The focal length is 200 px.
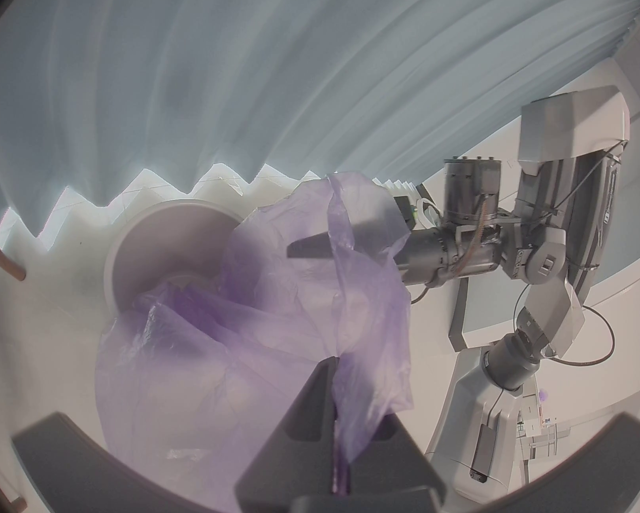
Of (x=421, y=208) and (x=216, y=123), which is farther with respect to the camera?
(x=421, y=208)

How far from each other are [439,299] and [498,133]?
147.9cm

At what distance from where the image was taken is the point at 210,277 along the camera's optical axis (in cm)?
43.4

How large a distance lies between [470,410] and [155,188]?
819 mm

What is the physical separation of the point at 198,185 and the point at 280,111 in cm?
31.3

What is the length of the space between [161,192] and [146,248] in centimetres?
30.3

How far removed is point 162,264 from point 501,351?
61.4 centimetres

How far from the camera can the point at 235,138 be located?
50.6 centimetres

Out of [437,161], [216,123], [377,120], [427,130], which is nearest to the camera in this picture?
[216,123]

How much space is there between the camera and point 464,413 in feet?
0.690

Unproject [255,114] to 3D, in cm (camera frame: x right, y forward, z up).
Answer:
(-16.8, 44.5, 35.8)

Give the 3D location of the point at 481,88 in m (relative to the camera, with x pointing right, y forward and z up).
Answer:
(0.682, 0.555, 0.728)

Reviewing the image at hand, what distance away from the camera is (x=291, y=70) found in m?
0.350

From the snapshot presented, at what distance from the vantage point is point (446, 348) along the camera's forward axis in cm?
107.2

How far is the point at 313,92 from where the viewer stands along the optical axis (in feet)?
1.270

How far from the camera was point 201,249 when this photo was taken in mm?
368

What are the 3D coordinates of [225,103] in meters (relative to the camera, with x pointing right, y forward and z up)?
(-0.189, 0.322, 0.296)

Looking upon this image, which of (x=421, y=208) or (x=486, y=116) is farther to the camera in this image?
(x=421, y=208)

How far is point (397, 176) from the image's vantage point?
1311 millimetres

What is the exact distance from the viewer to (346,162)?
82.7cm

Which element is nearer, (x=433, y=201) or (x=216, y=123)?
(x=216, y=123)

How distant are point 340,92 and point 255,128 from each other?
0.815 ft

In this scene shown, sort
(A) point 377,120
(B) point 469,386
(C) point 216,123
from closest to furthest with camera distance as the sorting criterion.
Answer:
(B) point 469,386 → (C) point 216,123 → (A) point 377,120
